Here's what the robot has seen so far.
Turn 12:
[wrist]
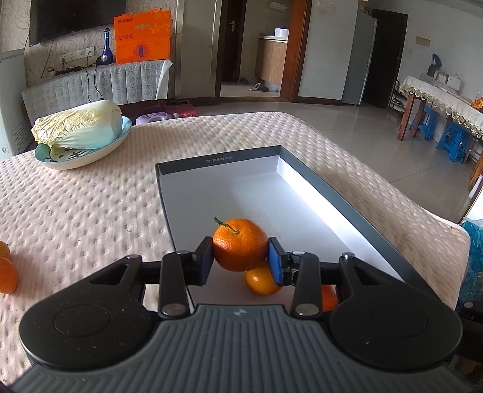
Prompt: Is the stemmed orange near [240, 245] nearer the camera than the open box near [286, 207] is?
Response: yes

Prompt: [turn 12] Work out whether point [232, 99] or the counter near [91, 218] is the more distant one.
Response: point [232, 99]

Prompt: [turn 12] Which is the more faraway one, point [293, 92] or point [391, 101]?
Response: point [391, 101]

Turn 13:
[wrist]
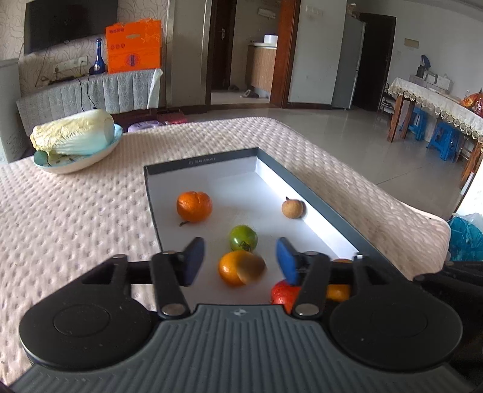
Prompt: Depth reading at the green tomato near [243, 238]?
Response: ~0.21 metres

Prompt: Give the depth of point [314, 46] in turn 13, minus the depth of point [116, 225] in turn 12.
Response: 2.03 metres

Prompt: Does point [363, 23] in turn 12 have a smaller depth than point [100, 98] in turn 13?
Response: no

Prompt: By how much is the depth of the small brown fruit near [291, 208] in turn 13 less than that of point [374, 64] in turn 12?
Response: 2.48 metres

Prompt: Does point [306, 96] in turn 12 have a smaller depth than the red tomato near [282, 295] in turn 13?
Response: no

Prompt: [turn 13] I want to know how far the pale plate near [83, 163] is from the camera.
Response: ~0.31 metres

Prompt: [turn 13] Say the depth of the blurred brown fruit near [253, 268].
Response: ~0.18 metres

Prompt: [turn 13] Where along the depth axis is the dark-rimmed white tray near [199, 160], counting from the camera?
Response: ~0.31 metres

